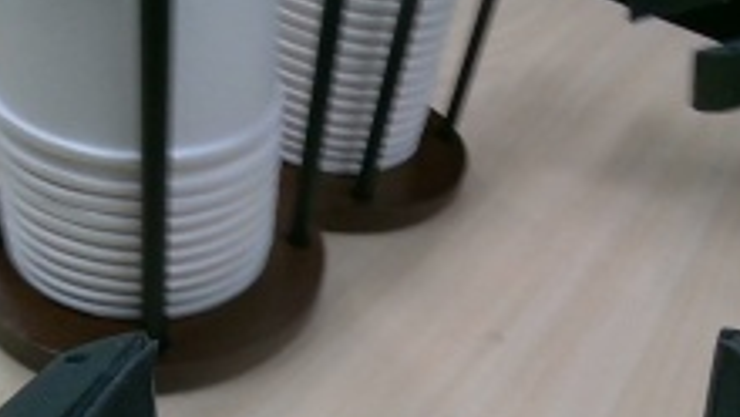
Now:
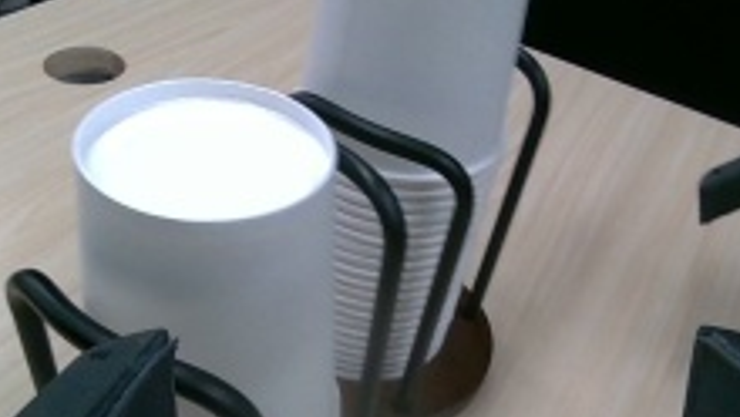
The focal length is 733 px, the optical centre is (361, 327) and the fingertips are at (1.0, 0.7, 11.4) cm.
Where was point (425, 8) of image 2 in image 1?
out of view
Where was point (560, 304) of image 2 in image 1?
[540, 152]
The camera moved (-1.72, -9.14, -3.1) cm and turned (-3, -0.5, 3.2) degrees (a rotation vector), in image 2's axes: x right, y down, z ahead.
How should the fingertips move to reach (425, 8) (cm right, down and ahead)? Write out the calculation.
Same point in image 1: out of view, so can't triangulate
Depth ≈ 19.6 cm
Right of the camera = (x - centre x) * depth / focal length = (425 - 361) * 19.6 / 733 = 1.7 cm
Down from the camera = (y - centre y) * depth / focal length = (8 - 327) * 19.6 / 733 = -8.5 cm
Offset = (right, down, depth) - fingertips = (1.7, -8.5, 19.6) - (1.0, 0.7, 11.4) = (0.7, -9.2, 8.2) cm
Would closing now pinch that exact spot? no
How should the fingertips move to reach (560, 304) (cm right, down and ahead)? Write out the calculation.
Same point in image 1: (540, 152)
Lens distortion: small
With the camera's turn undone = (540, 152) rotated by (3, 0.5, -3.2) degrees = (538, 100)
Disparity in y = 100 - 304 = -204 px
Pixels from centre = 100 - 327 = -227 px
Depth = (focal length * move down - pixels from centre * move ahead) / disparity = (733 * (-9.14) - (-227) * (-3.1)) / (-204) = (-6699.62 - 703.7) / (-204) = -7403.32 / (-204) = 36.3 cm
Right of the camera = (x - centre x) * depth / focal length = (560 - 361) * 36.3 / 733 = 9.9 cm
Down from the camera = (y - centre y) * depth / focal length = (304 - 327) * 36.3 / 733 = -1.1 cm
Offset = (right, down, depth) - fingertips = (9.9, -1.1, 36.3) - (1.0, 0.7, 11.4) = (8.9, -1.8, 24.9) cm
Would closing now pinch that exact spot? no
